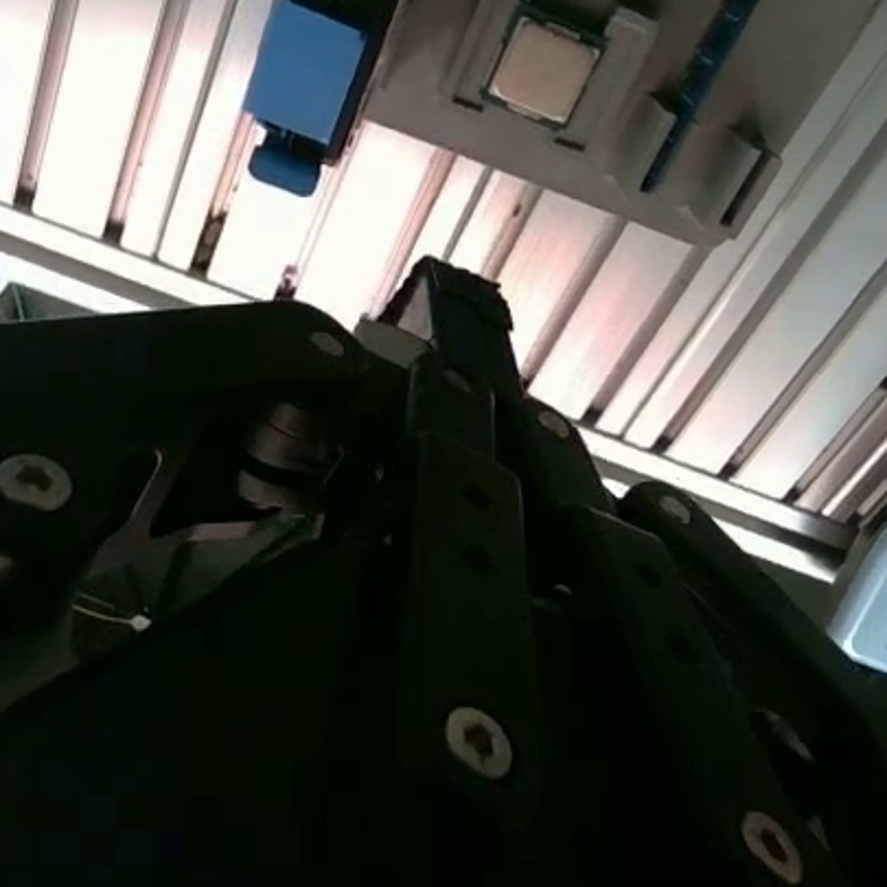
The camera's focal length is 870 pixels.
**Question:** Let me know whether the blue block at x=312, y=55 exceeds 0.04 metres in width.
**Answer:** No.

**Question:** Distance of the blue block at x=312, y=55 from the lens?
**Answer:** 0.187 metres.

